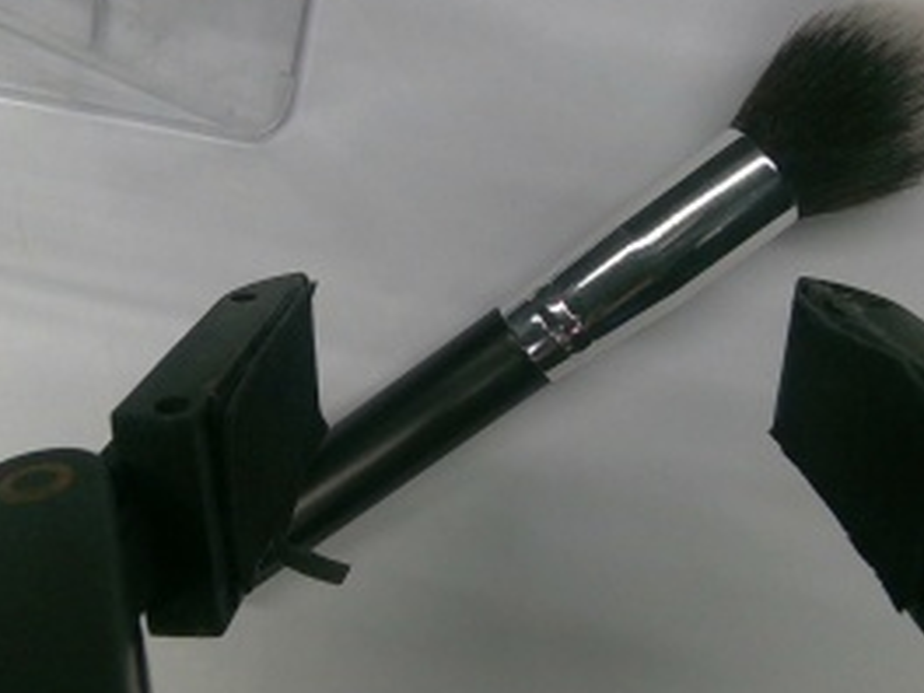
How long is it, the silver ferrule located at (719, 208)? Answer in centimetres. 5.1 cm
For my lab report, what is the width of the silver ferrule located at (719, 208)? Answer in centimetres. 1.8 cm
